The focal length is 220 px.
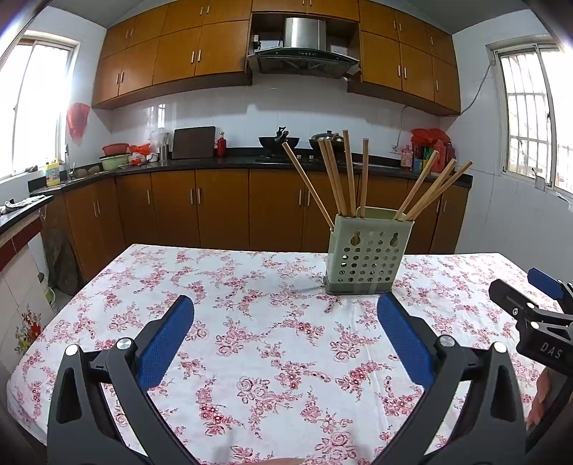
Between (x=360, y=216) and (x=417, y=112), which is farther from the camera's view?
(x=417, y=112)

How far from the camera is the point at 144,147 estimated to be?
5.596ft

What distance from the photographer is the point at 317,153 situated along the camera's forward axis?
1.64 meters

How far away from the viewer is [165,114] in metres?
1.70

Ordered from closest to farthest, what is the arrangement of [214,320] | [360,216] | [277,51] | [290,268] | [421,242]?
[214,320] < [360,216] < [290,268] < [277,51] < [421,242]

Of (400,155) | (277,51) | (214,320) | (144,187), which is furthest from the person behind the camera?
(400,155)

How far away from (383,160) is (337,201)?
1966 mm

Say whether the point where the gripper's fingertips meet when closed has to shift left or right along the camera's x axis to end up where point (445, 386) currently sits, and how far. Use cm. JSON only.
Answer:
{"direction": "right", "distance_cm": 4.9}

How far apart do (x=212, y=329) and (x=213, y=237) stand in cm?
136.3

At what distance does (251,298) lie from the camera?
0.35 meters

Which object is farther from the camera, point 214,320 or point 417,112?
point 417,112

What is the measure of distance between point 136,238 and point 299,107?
5.969ft

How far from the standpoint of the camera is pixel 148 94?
4.824 feet

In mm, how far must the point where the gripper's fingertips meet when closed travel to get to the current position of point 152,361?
86

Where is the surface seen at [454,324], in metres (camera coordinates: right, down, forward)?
(0.288, 0.156, 0.269)

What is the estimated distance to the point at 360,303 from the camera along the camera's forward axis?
0.34 metres

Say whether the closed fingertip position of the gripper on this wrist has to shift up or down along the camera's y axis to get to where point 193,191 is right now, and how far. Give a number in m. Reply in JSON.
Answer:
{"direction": "up", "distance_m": 0.323}

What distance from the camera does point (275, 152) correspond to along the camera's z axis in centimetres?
159.3

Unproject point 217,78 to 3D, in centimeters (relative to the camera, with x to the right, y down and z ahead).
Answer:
(-54.9, -124.5, 140.6)

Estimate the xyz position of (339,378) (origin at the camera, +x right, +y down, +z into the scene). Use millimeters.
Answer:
(62, 168, 209)

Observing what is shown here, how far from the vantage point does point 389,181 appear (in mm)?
1456

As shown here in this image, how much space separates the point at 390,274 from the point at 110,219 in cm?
185.2

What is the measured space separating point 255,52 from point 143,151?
1.37m

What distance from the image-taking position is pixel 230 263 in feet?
1.44

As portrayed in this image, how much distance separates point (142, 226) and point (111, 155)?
838 mm

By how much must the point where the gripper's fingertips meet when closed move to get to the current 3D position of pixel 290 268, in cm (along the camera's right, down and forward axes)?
(1.0, 3.7, 30.5)

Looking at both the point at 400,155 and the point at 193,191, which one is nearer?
the point at 193,191
